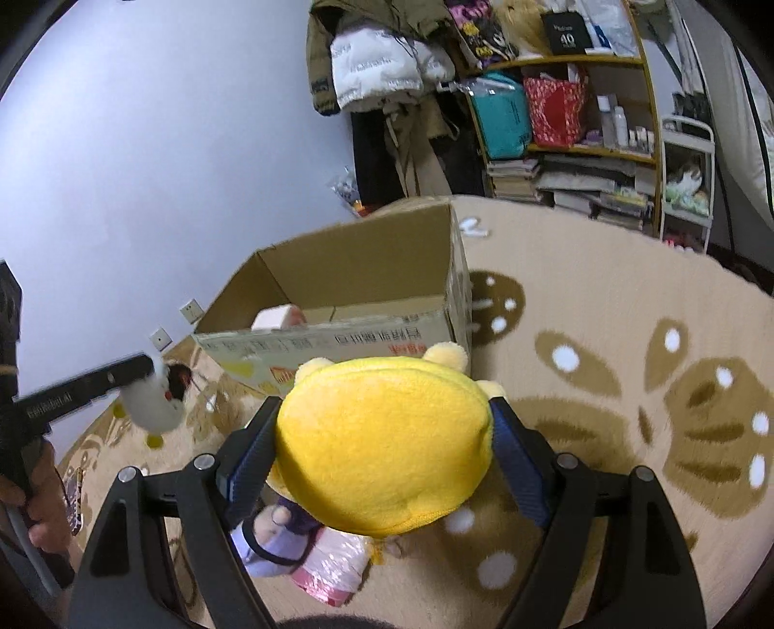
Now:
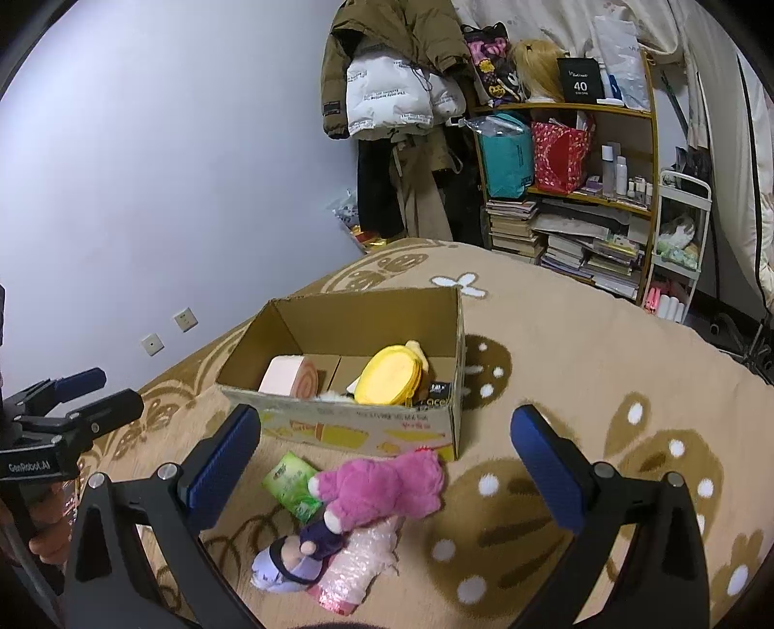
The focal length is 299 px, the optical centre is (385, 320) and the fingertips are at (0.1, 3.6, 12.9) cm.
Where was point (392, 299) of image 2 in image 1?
[381, 227]
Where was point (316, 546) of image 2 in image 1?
[292, 513]
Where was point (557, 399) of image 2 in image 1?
[581, 328]
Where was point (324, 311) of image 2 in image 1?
[311, 253]
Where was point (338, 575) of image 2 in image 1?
[327, 555]
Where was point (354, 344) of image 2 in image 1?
[347, 288]
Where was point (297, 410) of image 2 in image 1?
[272, 349]
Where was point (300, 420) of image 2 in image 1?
[279, 365]
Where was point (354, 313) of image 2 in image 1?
[343, 250]
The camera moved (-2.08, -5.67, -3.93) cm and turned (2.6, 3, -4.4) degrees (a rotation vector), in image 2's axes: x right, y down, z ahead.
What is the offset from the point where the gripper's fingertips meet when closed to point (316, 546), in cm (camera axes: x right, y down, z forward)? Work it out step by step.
Match in image 1: (292, 513)
Lens distortion: large, but it has little effect on this depth
Corrected for the turn = (292, 513) rotated by (-2.6, -3, 4.4) degrees = (255, 528)
Shift in x = 255 - 316 = -61 px
Pixels from centre = 255 - 385 = -130 px
Depth = (focal length · move right - pixels from centre · move ahead) / shift = (299 · (-2.08) - (-130) · (-3.93)) / (-61) = (-621.92 - 510.9) / (-61) = -1132.82 / (-61) = 18.6 cm
Right of the camera ≈ -5.6 cm
Down from the camera ≈ 18.2 cm
Offset = (right, down, depth) - fingertips = (-5.6, 18.2, 18.6) - (0.1, 3.6, 12.9) = (-5.7, 14.6, 5.7) cm
Would closing now pinch that exact spot? no
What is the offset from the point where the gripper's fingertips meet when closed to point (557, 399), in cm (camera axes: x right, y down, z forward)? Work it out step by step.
Match in image 1: (581, 328)
Lens distortion: too large to triangulate
Depth ≈ 28.7 cm
Right of the camera ≈ 19.2 cm
Down from the camera ≈ 8.9 cm
Offset = (right, down, depth) - fingertips = (19.2, 8.9, 28.7) - (0.1, 3.6, 12.9) = (19.1, 5.3, 15.8) cm
Would closing now pinch that exact spot? no
